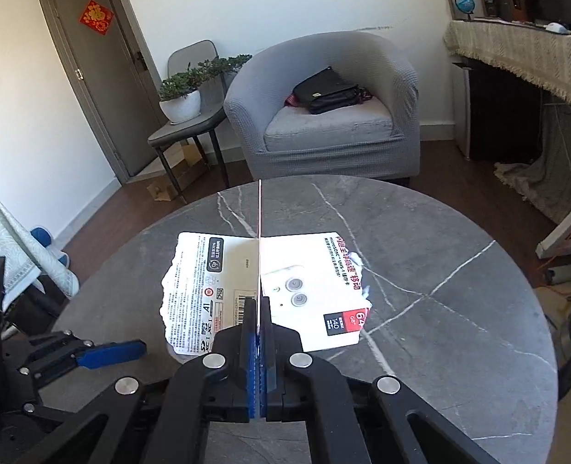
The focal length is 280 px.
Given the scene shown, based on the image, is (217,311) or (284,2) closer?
(217,311)

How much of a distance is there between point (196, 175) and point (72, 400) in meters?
1.719

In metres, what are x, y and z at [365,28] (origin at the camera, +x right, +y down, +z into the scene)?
(0.445, -1.040, 1.136)

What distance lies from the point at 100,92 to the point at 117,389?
8.749 ft

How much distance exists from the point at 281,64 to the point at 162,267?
4.089 feet

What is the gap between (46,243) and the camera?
1432mm

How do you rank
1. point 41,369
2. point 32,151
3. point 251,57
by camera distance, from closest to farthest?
1. point 41,369
2. point 251,57
3. point 32,151

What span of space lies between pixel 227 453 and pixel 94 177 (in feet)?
8.015

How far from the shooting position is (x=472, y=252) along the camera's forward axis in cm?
20.4

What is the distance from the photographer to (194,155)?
5.975ft

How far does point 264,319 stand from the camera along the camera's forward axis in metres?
0.106

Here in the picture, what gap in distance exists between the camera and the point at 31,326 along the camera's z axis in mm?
883

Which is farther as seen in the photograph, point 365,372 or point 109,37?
point 109,37

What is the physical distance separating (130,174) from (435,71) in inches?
98.34

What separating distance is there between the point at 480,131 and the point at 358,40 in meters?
0.727

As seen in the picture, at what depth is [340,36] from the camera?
1.120 metres

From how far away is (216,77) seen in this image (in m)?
1.339

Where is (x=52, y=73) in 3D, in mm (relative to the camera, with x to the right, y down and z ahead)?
(-1790, -1270, 1370)

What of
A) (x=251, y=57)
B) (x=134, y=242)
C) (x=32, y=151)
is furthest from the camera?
(x=32, y=151)

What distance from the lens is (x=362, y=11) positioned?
1076mm

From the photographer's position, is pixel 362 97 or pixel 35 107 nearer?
pixel 362 97

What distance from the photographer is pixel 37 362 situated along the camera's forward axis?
122 mm

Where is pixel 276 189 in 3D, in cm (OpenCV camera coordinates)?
(-1.2, -5.4, 35.7)
